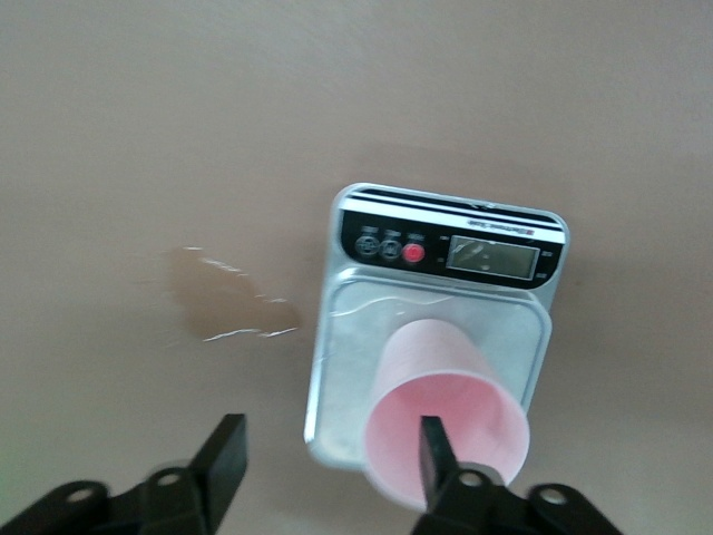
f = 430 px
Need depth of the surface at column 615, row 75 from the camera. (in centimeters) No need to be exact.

about 25 cm

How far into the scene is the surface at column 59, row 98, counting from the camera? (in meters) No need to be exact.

about 0.27 m

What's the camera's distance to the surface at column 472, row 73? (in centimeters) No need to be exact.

about 26 cm

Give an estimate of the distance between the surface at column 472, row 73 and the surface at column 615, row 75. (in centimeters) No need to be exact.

about 8 cm

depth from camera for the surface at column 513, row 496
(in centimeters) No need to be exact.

about 11 cm

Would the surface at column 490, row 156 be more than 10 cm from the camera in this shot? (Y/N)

Y

